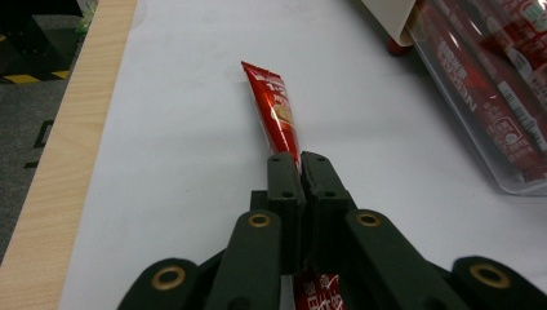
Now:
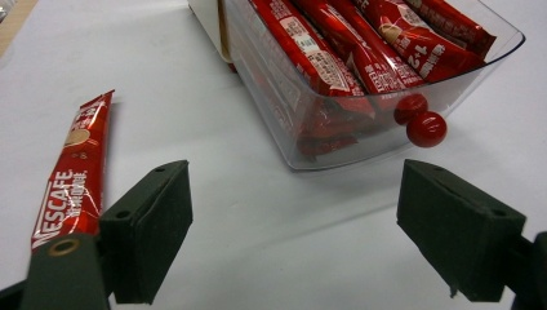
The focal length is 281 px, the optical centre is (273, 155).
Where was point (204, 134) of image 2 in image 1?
[382, 131]
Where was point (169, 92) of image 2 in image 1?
[327, 71]
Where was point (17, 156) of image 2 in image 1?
[184, 132]
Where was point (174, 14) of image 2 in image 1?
out of view
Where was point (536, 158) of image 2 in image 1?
out of view
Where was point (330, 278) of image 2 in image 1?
out of view
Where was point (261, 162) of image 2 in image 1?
[457, 175]
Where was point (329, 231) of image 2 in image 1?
out of view
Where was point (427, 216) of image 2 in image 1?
on the gripper
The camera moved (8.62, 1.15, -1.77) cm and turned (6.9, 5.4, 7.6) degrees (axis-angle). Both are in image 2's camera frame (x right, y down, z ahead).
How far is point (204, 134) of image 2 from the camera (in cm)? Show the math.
In image 1: (382, 131)
Lens distortion: small
Without the rotation = (382, 131) rotated by (-6.9, -5.4, -7.6) degrees = (350, 153)
Parallax in x = 350 - 204 = 146 px
Pixels from centre = 350 - 273 = 77 px
Depth = (focal length * move right - pixels from centre * move ahead) / parallax = (281 * 8.62 - 77 * (-1.77)) / 146 = (2422.22 - (-136.29)) / 146 = 2558.51 / 146 = 17.5 cm
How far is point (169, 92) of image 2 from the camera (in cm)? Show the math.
In image 1: (327, 71)
Lens distortion: small
Without the rotation = (327, 71) rotated by (-6.9, -5.4, -7.6) degrees = (290, 103)
Parallax in x = 290 - 169 = 121 px
Pixels from centre = 290 - 273 = 17 px
Depth = (focal length * move right - pixels from centre * move ahead) / parallax = (281 * 8.62 - 17 * (-1.77)) / 121 = (2422.22 - (-30.09)) / 121 = 2452.31 / 121 = 20.3 cm
